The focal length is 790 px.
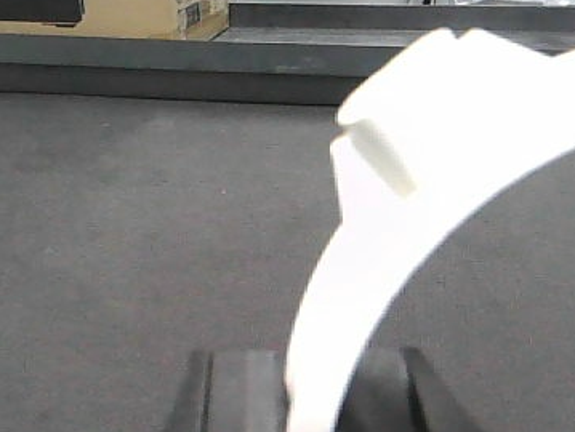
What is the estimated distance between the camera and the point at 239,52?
92.6 centimetres

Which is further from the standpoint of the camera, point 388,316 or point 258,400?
point 388,316

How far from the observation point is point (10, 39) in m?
0.966

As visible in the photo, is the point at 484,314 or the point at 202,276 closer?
the point at 484,314

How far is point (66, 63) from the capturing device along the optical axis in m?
0.971

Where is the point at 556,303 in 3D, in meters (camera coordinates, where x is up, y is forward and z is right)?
(-0.067, 0.610, 0.207)

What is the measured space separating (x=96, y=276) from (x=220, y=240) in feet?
0.362

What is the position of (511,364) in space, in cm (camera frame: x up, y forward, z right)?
(-10.4, 55.6, 15.7)

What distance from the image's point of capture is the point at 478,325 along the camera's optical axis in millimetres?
592

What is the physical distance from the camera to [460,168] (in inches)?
3.84

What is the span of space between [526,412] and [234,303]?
0.233m

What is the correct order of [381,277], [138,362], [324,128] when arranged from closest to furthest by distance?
1. [381,277]
2. [138,362]
3. [324,128]

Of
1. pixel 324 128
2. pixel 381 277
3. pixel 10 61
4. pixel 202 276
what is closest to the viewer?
pixel 381 277

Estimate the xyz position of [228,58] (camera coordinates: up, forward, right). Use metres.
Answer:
(0.187, 0.932, -0.070)

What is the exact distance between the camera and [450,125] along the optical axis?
0.329 ft

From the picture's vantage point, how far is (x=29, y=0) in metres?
0.969

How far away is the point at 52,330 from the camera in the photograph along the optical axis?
1.998 ft

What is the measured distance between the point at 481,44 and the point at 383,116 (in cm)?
2.0

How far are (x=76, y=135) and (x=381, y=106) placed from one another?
0.842 metres

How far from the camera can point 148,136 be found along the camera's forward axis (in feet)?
2.934

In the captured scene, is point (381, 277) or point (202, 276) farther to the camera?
point (202, 276)

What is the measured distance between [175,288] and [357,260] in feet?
1.819

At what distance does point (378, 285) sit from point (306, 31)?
107.7 cm
